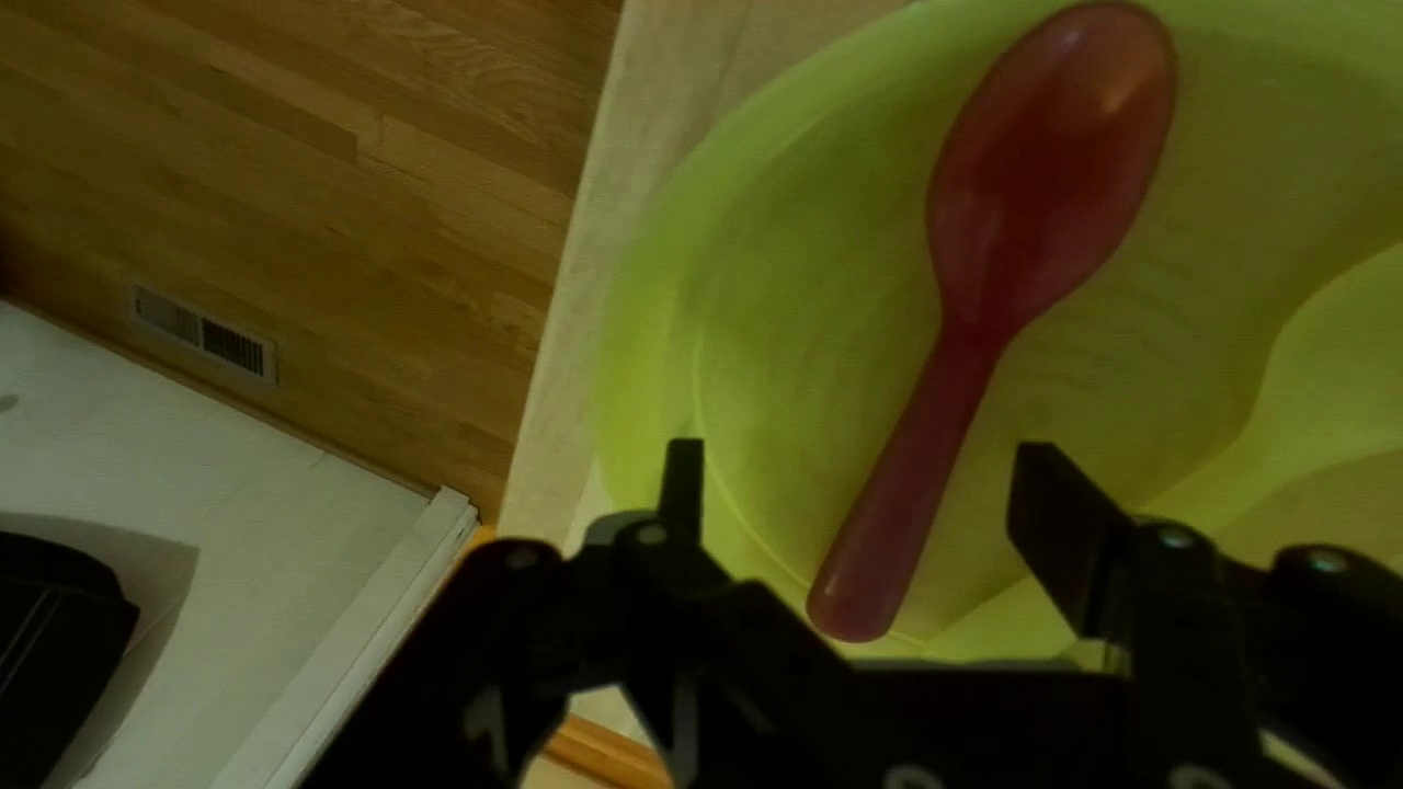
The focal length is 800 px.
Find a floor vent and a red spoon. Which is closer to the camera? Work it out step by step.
Floor vent: at (226, 343), depth ≈ 163.8 cm
Red spoon: at (1049, 157), depth ≈ 12.8 cm
Comparison: 12.8 < 163.8
Closer: red spoon
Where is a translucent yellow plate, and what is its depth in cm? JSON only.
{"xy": [772, 319], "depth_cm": 17.2}
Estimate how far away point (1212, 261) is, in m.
0.141
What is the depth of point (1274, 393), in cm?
14.7
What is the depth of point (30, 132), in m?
1.430
